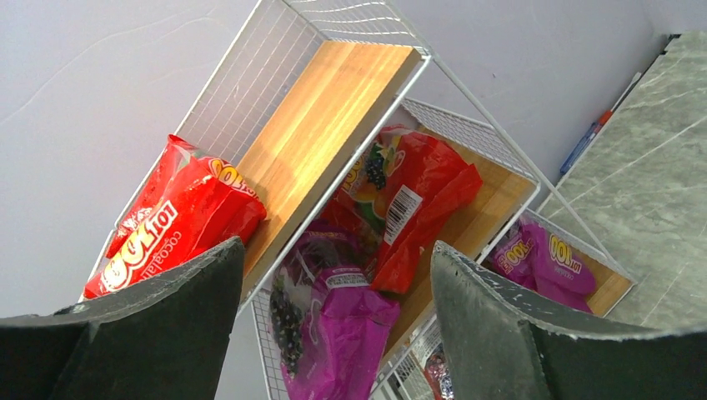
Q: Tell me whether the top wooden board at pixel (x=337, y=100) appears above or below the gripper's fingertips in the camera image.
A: above
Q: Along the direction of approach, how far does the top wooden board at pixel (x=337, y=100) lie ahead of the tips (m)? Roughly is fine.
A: about 0.14 meters
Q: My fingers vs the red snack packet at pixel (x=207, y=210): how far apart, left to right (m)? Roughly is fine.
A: left by 0.09 meters
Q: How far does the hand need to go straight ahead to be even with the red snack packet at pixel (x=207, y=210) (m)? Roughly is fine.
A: about 0.06 meters
